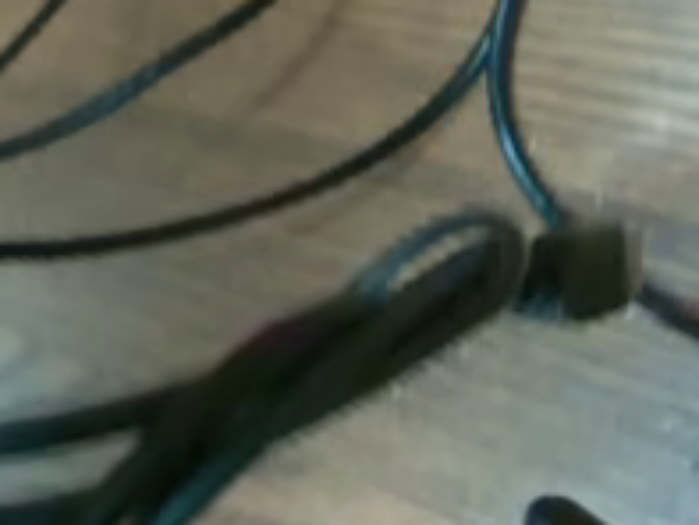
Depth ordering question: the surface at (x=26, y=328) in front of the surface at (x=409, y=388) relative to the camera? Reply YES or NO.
NO
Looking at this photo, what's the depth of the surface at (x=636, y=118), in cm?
about 28.0 cm
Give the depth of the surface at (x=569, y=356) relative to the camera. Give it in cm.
about 29.7 cm
